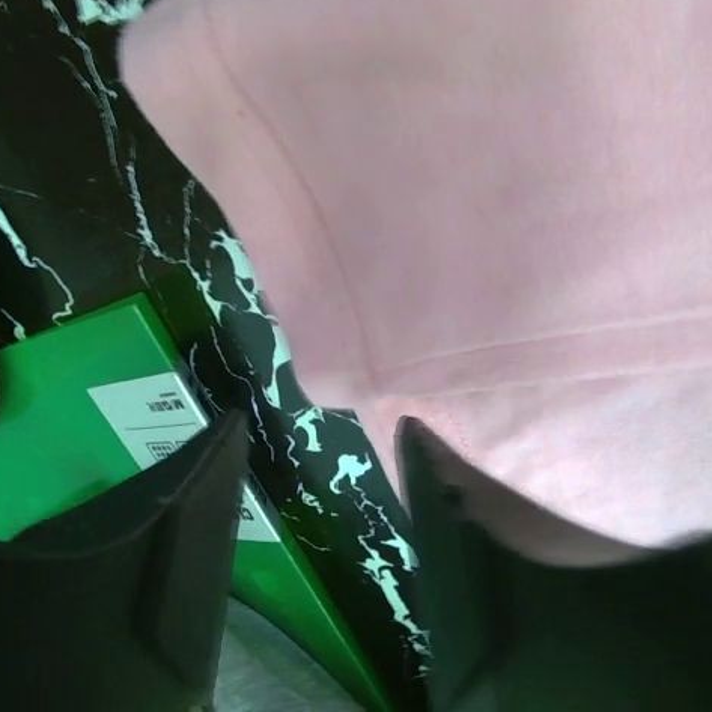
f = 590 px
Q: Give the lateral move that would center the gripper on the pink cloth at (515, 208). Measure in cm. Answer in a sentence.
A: The left/right displacement of the pink cloth at (515, 208) relative to the tool tip is 4.1 centimetres right.
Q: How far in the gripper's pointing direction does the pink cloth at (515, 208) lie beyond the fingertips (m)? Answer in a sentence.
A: Along the tool axis, the pink cloth at (515, 208) sits beyond the tool tip by 0.021 metres.
